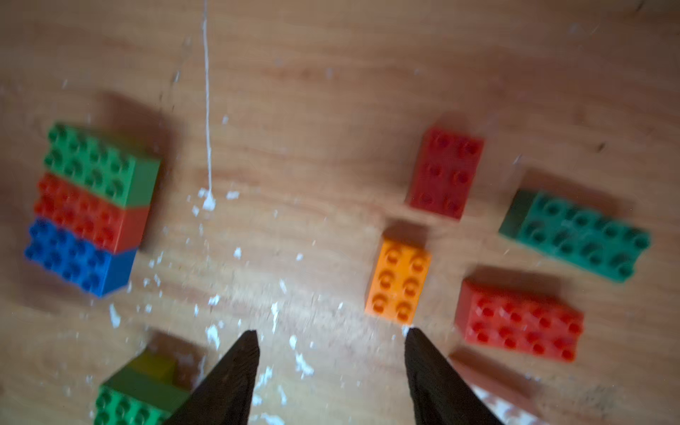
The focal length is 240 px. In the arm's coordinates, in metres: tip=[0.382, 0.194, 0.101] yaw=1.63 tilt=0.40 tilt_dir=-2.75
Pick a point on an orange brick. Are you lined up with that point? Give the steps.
Orange brick: at (402, 266)
Going straight down, the gripper lands at: (350, 269)
Error right in the image: about 0.036 m
Error up in the image: about 0.010 m
Image right, in the arm's axes = (cos(yaw), sin(yaw)) = (cos(1.63), sin(1.63)) = (-0.059, 0.998)
Image up, in the arm's axes = (-sin(yaw), cos(yaw)) = (-0.998, -0.059)
Move = error right * image right + error up * image up = 0.036 * (-0.059, 0.998) + 0.010 * (-0.998, -0.059) = (-0.012, 0.035) m
Goal = tip + move = (0.382, 0.194) + (-0.012, 0.035) = (0.370, 0.229) m
Distance to move = sqrt((-0.012)^2 + 0.035^2) = 0.037 m
Lined up (within 0.02 m)? 0.037 >= 0.02, so no
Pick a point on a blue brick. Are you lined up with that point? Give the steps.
Blue brick: at (86, 266)
Going straight down, the gripper lands at: (350, 269)
Error right in the image: about -0.178 m
Error up in the image: about 0.007 m
Image right, in the arm's axes = (cos(yaw), sin(yaw)) = (cos(1.63), sin(1.63)) = (-0.059, 0.998)
Image up, in the arm's axes = (-sin(yaw), cos(yaw)) = (-0.998, -0.059)
Move = error right * image right + error up * image up = -0.178 * (-0.059, 0.998) + 0.007 * (-0.998, -0.059) = (0.004, -0.178) m
Goal = tip + move = (0.382, 0.194) + (0.004, -0.178) = (0.386, 0.016) m
Distance to move = sqrt(0.004^2 + (-0.178)^2) = 0.178 m
Lined up (within 0.02 m)? 0.178 >= 0.02, so no
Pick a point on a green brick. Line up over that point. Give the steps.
Green brick: at (558, 227)
Going straight down, the gripper lands at: (350, 269)
Error right in the image: about 0.124 m
Error up in the image: about 0.036 m
Image right, in the arm's axes = (cos(yaw), sin(yaw)) = (cos(1.63), sin(1.63)) = (-0.059, 0.998)
Image up, in the arm's axes = (-sin(yaw), cos(yaw)) = (-0.998, -0.059)
Move = error right * image right + error up * image up = 0.124 * (-0.059, 0.998) + 0.036 * (-0.998, -0.059) = (-0.043, 0.122) m
Goal = tip + move = (0.382, 0.194) + (-0.043, 0.122) = (0.339, 0.316) m
Distance to move = sqrt((-0.043)^2 + 0.122^2) = 0.129 m
Lined up to begin with (within 0.02 m)? 0.129 >= 0.02, so no
